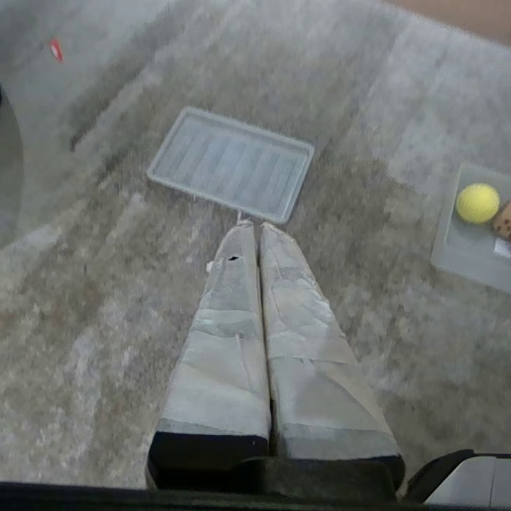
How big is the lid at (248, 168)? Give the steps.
Real size: about 27.3 cm
Opposite edges: (164, 140), (301, 186)
Size in the image = sqrt((301 - 164)^2 + (186 - 140)^2) = 145 px
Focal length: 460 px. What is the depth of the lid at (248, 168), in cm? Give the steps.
Distance from the camera = focal length * real size / size in the image = 460 * 27.3 / 145 = 86.6 cm
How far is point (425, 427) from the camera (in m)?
0.66
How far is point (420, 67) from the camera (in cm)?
97.8
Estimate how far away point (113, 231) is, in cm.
79.8
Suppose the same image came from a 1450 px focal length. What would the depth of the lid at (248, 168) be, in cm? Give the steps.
Distance from the camera = focal length * real size / size in the image = 1450 * 27.3 / 145 = 273.0 cm
